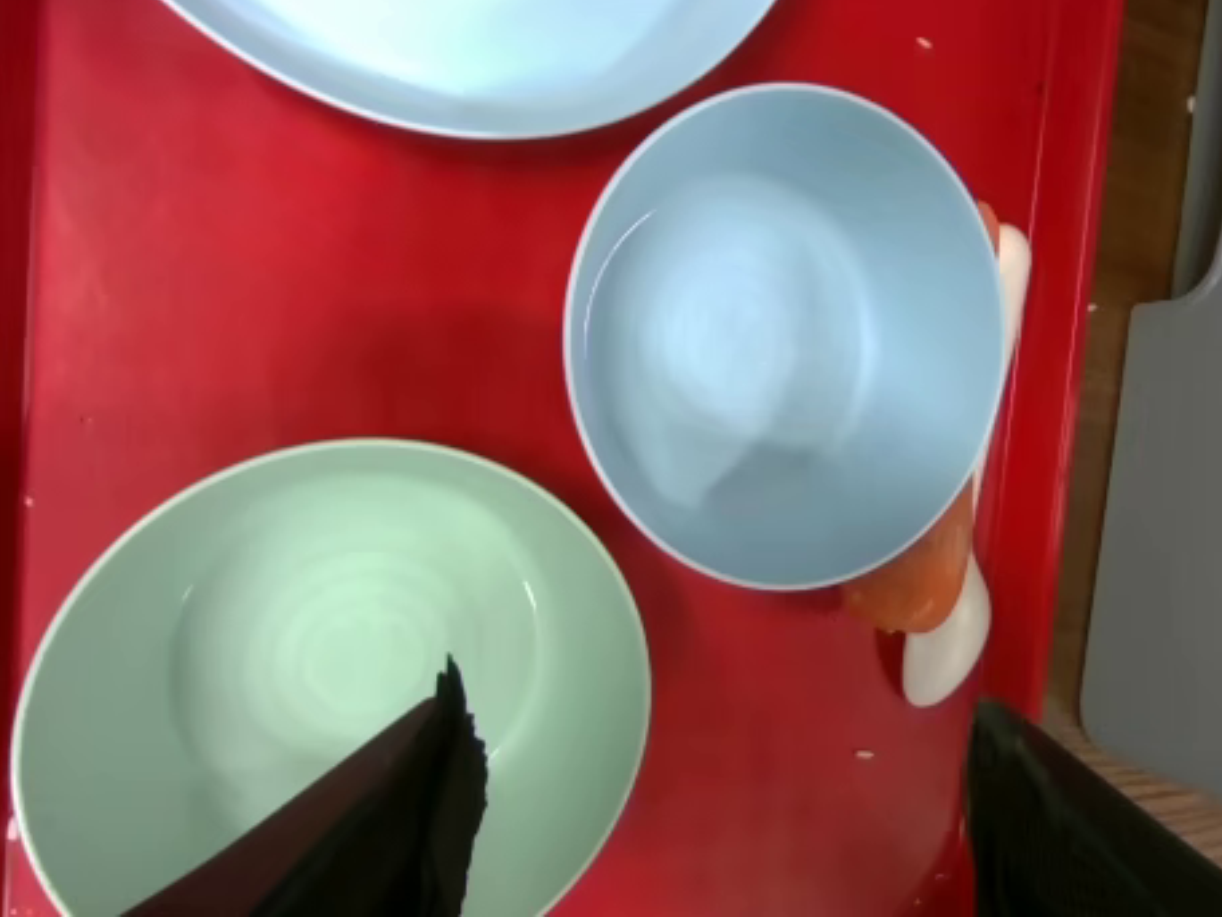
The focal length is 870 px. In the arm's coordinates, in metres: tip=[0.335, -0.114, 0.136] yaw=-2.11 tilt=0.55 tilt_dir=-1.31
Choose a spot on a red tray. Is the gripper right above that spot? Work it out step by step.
Red tray: pixel (25, 272)
Where the gripper would land: (506, 535)
Error right in the picture ≈ -0.100 m
Error up in the picture ≈ 0.062 m
Picture right, in the arm's axes = (cos(yaw), sin(yaw)) = (cos(-2.11), sin(-2.11)) = (-0.513, -0.858)
Picture up, in the arm's axes = (-sin(yaw), cos(yaw)) = (0.858, -0.513)
Move = error right × picture right + error up × picture up = -0.100 × (-0.513, -0.858) + 0.062 × (0.858, -0.513) = (0.104, 0.054) m
New position = tip + move = (0.335, -0.114) + (0.104, 0.054) = (0.439, -0.060) m
Length of the move = √(0.104² + 0.054²) = 0.117 m
Lined up (within 0.02 m)? 0.117 ≥ 0.02, so no
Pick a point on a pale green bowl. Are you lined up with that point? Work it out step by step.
Pale green bowl: pixel (266, 652)
Where the gripper would land: (506, 535)
Error right in the picture ≈ -0.056 m
Error up in the picture ≈ -0.027 m
Picture right, in the arm's axes = (cos(yaw), sin(yaw)) = (cos(-2.11), sin(-2.11)) = (-0.513, -0.858)
Picture up, in the arm's axes = (-sin(yaw), cos(yaw)) = (0.858, -0.513)
Move = error right × picture right + error up × picture up = -0.056 × (-0.513, -0.858) + (-0.027) × (0.858, -0.513) = (0.006, 0.062) m
New position = tip + move = (0.335, -0.114) + (0.006, 0.062) = (0.341, -0.052) m
Length of the move = √(0.006² + 0.062²) = 0.062 m
Lined up (within 0.02 m)? 0.062 ≥ 0.02, so no
